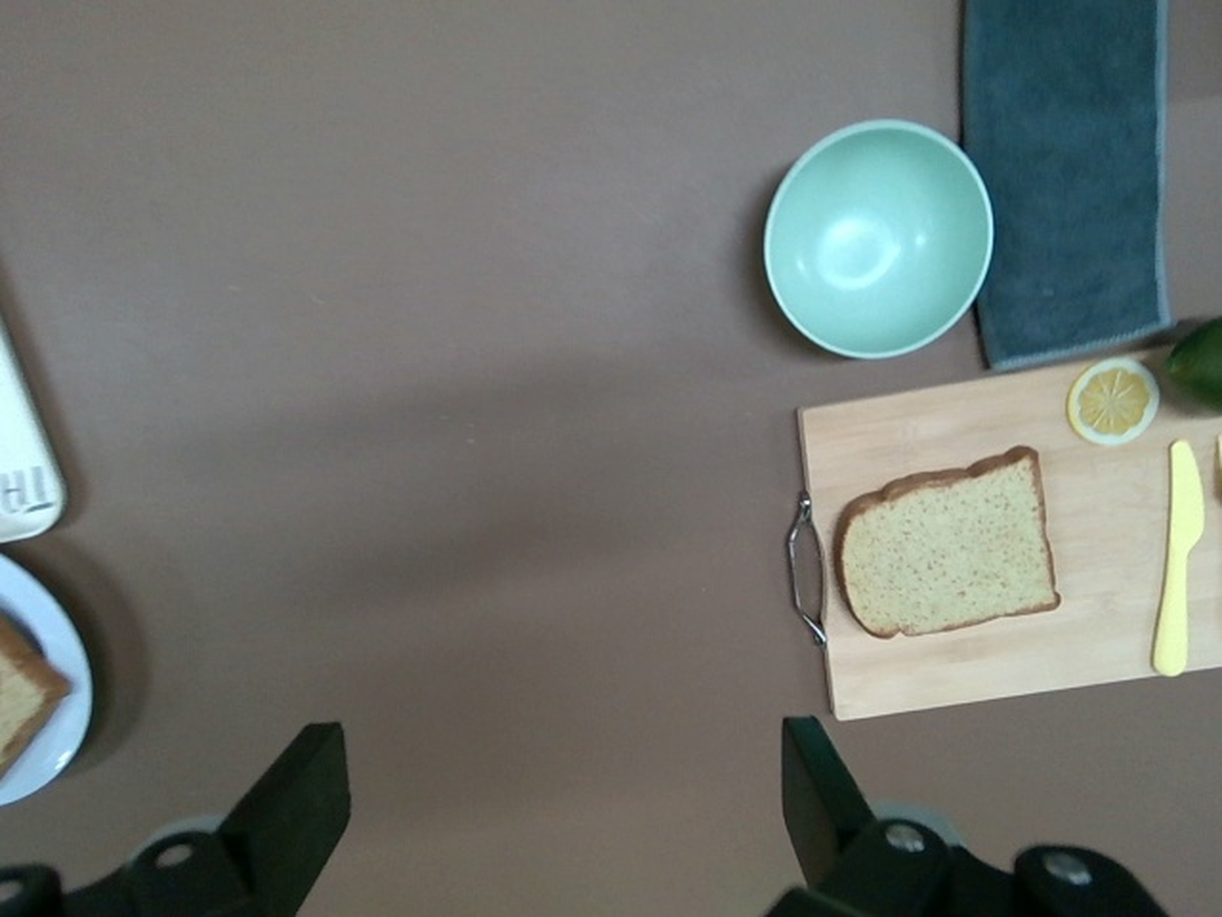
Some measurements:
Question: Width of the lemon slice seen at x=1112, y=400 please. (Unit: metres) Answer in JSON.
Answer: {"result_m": 0.060}

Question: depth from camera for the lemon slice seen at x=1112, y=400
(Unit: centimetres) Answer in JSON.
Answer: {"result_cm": 48.9}

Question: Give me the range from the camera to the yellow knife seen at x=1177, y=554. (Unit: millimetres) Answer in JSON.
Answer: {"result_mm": 514}

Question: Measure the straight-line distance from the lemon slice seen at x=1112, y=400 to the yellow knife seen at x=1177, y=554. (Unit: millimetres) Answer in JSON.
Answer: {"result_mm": 126}

